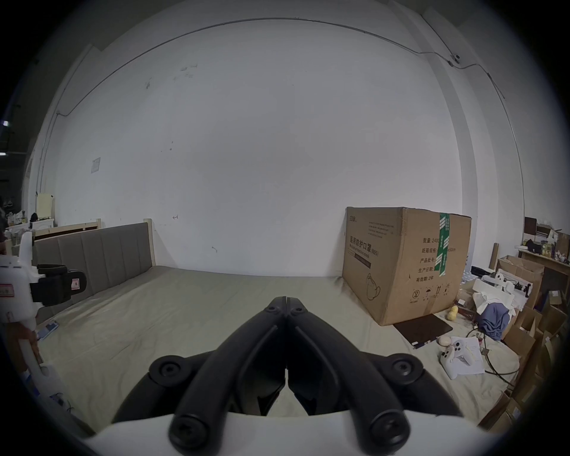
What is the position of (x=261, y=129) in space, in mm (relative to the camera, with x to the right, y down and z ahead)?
(-159, -689, 1048)

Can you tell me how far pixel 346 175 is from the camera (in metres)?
1.088

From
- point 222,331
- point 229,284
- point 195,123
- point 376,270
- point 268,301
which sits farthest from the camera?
point 195,123

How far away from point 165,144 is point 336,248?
61.97 inches

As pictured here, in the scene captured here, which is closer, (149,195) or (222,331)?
(222,331)

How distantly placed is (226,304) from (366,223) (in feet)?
2.673

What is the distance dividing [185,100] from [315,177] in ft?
4.240

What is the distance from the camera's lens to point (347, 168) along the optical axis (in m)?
1.082

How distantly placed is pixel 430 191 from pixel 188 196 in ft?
6.464

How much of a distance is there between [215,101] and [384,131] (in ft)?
4.421

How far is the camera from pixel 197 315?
0.609 metres

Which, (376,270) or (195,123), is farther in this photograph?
(195,123)

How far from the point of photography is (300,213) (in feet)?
3.673

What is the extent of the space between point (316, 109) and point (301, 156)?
1.343 feet

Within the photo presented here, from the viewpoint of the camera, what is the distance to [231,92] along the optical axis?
1.004m

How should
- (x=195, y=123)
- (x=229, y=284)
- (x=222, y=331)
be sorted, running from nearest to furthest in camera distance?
(x=222, y=331), (x=229, y=284), (x=195, y=123)

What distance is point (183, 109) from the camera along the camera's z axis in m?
1.008

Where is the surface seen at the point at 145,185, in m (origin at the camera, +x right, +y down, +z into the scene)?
(-1.175, -0.359, 1.076)

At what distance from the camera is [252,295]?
0.843 meters

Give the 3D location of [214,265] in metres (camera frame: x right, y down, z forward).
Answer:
(-0.512, 0.270, 1.154)

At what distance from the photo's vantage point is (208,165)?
3.524 feet

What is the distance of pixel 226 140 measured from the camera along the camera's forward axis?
1.054 metres

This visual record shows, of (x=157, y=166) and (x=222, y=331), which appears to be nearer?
(x=222, y=331)
